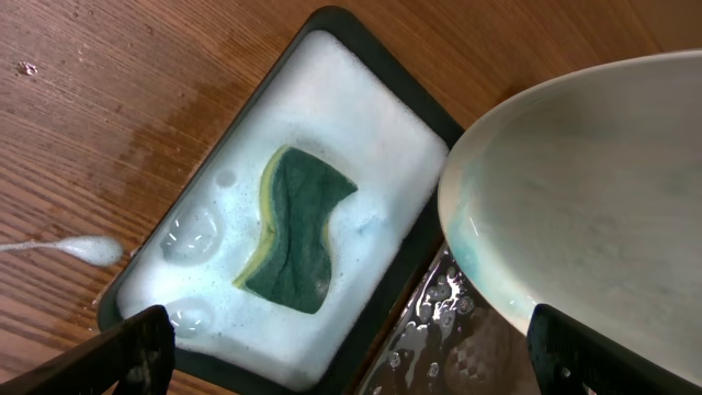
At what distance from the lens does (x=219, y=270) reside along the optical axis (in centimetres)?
26.3

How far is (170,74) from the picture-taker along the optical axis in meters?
0.25

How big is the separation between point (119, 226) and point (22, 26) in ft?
0.43

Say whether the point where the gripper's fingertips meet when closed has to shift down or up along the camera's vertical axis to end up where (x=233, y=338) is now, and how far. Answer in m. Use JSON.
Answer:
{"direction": "down", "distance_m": 0.073}

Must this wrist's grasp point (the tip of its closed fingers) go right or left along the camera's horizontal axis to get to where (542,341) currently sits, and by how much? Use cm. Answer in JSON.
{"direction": "right", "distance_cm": 4.9}

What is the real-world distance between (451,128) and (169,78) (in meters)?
0.24

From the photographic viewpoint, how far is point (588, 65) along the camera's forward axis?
1.433 ft

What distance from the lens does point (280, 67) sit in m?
0.27

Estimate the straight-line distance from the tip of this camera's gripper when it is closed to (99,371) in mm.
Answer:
55

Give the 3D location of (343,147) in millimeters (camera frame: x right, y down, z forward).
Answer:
(-7, -42, 297)

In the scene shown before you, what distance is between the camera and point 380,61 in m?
0.30

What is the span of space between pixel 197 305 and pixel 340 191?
0.13 meters

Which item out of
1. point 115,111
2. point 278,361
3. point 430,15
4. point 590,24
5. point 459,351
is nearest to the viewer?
point 115,111

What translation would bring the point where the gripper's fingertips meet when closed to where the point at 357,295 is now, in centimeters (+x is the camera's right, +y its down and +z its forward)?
(0.5, 5.2, 21.8)

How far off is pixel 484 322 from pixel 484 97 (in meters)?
0.24

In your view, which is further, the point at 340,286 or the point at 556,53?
the point at 556,53

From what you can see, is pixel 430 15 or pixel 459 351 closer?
pixel 430 15

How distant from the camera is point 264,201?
0.861 ft

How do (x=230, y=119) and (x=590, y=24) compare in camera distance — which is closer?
(x=230, y=119)

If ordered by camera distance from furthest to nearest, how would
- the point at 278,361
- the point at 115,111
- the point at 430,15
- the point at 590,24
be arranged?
the point at 590,24 > the point at 430,15 > the point at 278,361 > the point at 115,111

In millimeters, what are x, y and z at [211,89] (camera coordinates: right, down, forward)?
(-103, -80, 259)

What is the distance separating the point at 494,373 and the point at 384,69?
356 millimetres

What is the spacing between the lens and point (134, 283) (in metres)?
0.24

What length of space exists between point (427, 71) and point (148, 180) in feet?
0.84

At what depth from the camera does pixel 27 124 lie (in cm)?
21.7

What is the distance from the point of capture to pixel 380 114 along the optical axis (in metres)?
0.31

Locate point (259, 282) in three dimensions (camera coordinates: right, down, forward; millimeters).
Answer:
(-67, 61, 259)
